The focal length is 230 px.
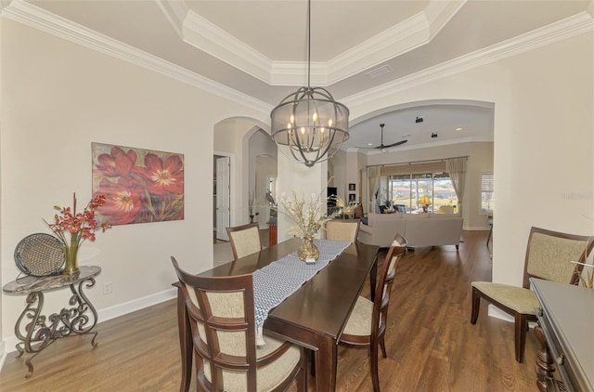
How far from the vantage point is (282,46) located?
2.80 meters

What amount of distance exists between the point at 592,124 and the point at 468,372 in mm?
2337

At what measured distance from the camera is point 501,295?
2.04 meters

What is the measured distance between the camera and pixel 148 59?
2.62 metres

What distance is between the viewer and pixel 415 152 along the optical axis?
8695mm

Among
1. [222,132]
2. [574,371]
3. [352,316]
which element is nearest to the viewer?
[574,371]

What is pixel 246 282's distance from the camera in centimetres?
93

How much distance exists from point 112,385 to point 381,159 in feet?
31.8

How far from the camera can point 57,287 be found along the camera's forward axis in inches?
70.7

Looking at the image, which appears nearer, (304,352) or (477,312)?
(304,352)

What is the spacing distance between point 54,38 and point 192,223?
223cm

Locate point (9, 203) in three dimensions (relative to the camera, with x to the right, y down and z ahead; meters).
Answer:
(-2.38, 0.07, 1.90)

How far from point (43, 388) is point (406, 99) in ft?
14.5

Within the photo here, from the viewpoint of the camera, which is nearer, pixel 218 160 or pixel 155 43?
pixel 155 43

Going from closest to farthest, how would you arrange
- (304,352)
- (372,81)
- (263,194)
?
1. (304,352)
2. (372,81)
3. (263,194)

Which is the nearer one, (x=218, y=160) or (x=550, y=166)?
(x=550, y=166)

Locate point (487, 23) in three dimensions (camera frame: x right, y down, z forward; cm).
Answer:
(173, -157, 208)

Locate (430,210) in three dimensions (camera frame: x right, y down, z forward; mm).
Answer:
(5209, 563, 8953)

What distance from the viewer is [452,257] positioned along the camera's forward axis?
15.5ft

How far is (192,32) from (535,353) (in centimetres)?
438

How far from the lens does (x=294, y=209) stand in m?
2.07

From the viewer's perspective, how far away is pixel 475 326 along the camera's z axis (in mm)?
2332

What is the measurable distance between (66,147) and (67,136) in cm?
11
